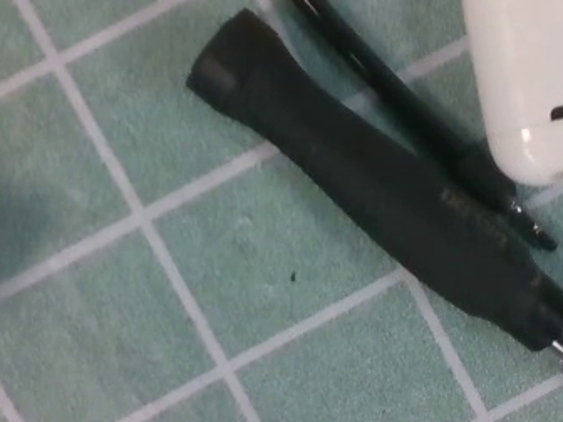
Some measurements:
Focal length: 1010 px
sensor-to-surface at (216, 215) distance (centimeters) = 23.5
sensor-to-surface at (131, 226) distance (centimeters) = 23.4
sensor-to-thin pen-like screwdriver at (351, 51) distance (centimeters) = 23.2
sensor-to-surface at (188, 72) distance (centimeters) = 23.5
